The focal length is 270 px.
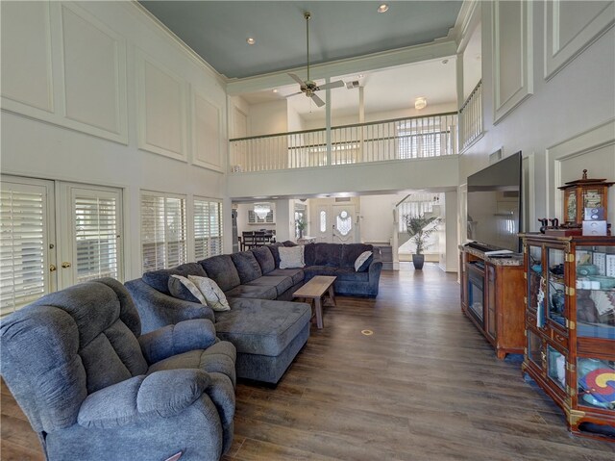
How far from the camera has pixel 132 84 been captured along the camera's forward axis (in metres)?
4.18

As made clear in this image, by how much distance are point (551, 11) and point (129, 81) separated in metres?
5.22

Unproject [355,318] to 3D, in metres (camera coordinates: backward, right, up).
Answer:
(-3.97, 0.71, -1.31)

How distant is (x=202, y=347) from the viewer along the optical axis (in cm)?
199

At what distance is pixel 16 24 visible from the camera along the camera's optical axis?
2771 mm

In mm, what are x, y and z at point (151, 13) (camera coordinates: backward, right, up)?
(-4398, -2590, 3586)

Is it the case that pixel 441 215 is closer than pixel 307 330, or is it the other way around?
pixel 307 330

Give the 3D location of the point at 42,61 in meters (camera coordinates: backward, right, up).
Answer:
(-3.01, -3.00, 1.92)

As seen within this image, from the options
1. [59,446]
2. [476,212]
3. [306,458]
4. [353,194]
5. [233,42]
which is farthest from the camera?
[353,194]

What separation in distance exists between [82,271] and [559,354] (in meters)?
5.07

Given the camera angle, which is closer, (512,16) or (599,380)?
(599,380)

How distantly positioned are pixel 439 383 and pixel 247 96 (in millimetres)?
8653

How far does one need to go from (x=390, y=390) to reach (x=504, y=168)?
8.51ft

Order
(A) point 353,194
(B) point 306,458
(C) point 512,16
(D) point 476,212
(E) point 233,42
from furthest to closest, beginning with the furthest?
(A) point 353,194, (E) point 233,42, (D) point 476,212, (C) point 512,16, (B) point 306,458

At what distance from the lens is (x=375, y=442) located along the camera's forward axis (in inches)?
68.1

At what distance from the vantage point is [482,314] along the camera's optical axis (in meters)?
3.15

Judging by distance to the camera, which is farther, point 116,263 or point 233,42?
point 233,42

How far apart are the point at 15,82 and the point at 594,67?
5152 millimetres

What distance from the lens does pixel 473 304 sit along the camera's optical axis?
3580 mm

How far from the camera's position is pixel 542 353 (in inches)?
85.9

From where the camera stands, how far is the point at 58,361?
119 centimetres

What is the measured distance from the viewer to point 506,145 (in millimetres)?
3238

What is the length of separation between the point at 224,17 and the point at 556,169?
207 inches
